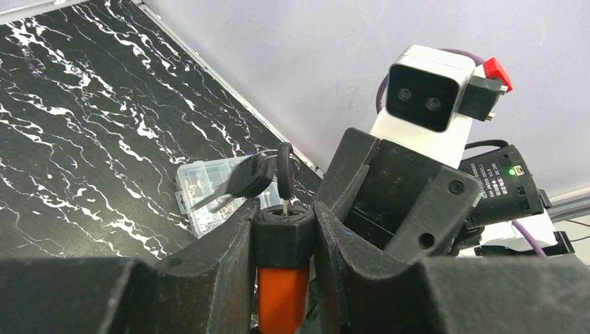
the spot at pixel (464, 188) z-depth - 6 inches
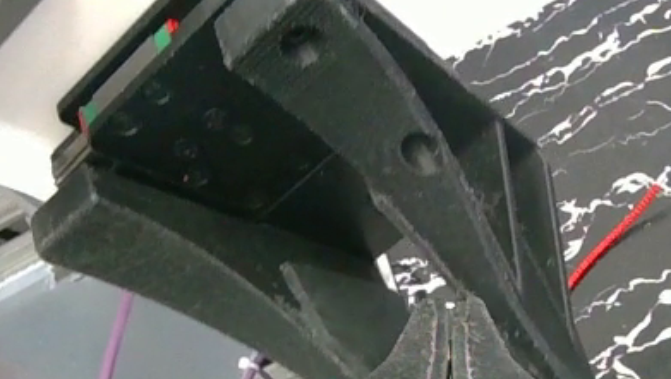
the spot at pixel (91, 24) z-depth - 6 inches
